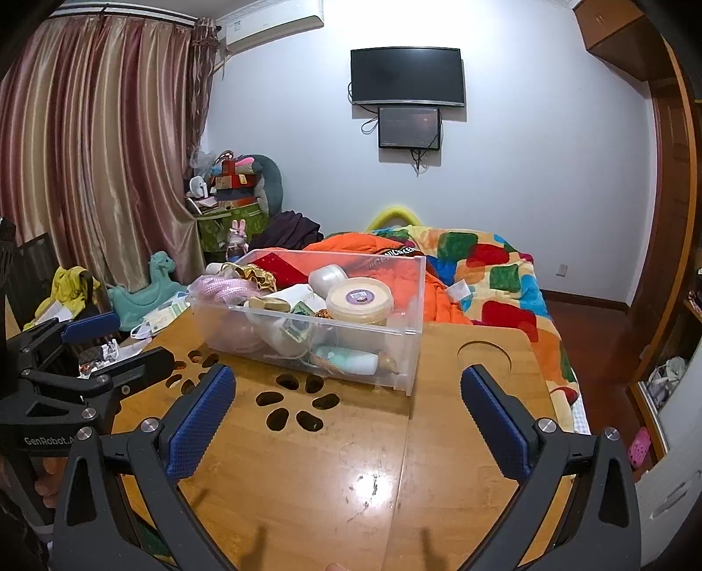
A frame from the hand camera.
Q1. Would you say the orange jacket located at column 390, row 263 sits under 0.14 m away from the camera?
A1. No

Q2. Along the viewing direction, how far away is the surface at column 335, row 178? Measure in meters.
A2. 1.74 m

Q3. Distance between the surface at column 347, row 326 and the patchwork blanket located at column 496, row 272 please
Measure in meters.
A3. 0.65 m

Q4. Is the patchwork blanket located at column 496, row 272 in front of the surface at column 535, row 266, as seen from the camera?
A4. Yes

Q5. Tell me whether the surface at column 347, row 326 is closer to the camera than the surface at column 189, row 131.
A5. Yes

